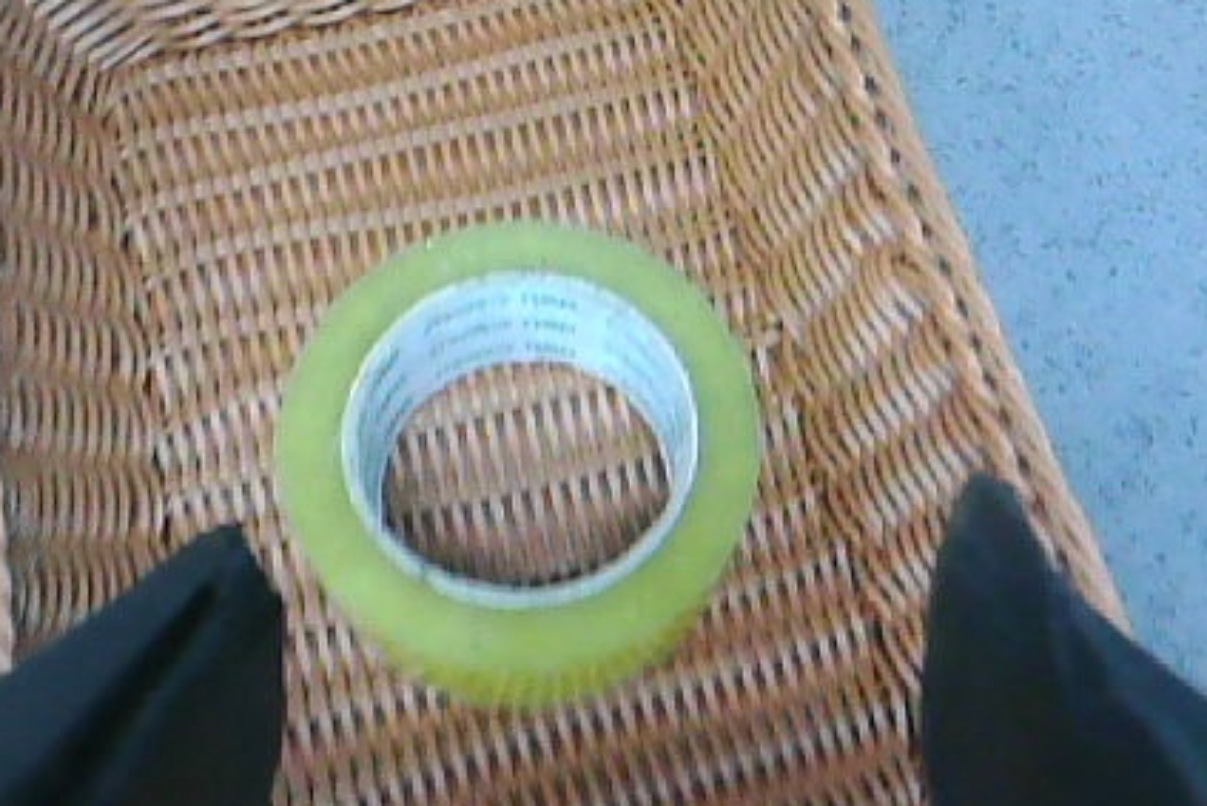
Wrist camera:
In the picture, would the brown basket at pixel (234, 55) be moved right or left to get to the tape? right
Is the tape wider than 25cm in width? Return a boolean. false
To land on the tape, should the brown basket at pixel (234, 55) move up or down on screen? down
